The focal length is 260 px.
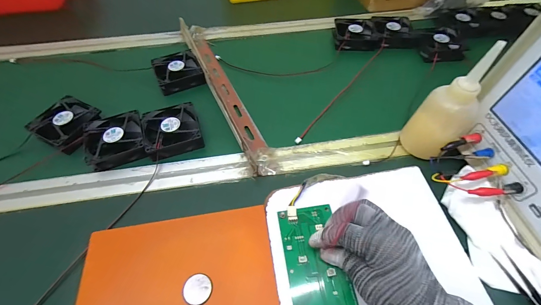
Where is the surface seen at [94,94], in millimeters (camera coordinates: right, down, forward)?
(-320, -106, 469)

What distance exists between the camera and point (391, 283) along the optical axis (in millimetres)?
217

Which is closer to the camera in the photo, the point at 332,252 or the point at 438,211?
the point at 332,252

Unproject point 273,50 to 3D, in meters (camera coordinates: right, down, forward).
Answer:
(0.006, -0.232, 0.588)

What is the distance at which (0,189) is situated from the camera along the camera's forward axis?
1.177 feet

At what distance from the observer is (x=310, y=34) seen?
0.600m

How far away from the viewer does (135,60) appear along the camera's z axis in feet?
1.796

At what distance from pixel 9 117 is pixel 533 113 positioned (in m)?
0.806

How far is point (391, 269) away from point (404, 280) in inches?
0.47

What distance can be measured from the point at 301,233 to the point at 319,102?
324mm

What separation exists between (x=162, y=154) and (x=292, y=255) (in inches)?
8.99

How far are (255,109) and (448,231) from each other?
0.340m

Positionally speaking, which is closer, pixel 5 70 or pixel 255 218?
pixel 255 218

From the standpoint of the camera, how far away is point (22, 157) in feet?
1.439

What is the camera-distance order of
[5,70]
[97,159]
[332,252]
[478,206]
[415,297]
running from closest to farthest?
[415,297]
[332,252]
[478,206]
[97,159]
[5,70]

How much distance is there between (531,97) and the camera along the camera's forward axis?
27.5 cm

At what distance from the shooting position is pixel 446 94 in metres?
0.312

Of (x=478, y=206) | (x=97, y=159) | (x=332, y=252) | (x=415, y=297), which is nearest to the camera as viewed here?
(x=415, y=297)

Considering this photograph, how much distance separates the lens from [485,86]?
0.317m

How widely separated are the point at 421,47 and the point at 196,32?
18.29 inches

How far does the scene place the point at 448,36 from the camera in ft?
1.681

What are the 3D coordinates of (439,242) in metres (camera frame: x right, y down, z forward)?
(0.195, 0.104, 0.297)
